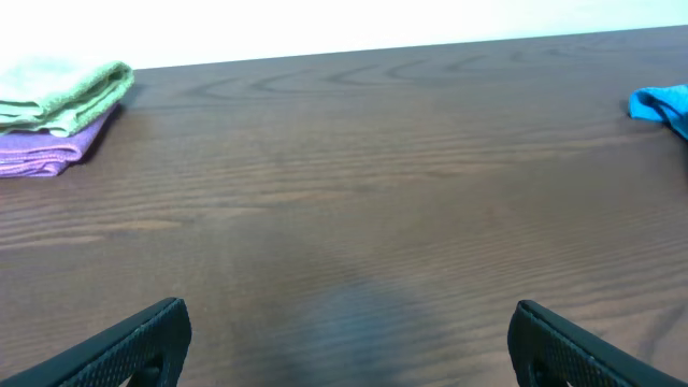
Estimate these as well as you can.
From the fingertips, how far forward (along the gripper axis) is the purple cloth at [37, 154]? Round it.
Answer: About 0.25 meters.
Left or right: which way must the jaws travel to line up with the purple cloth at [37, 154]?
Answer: Left, no doubt.
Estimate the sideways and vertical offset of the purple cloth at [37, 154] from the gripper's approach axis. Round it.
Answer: It's 0.31 meters to the left and 0.04 meters down.
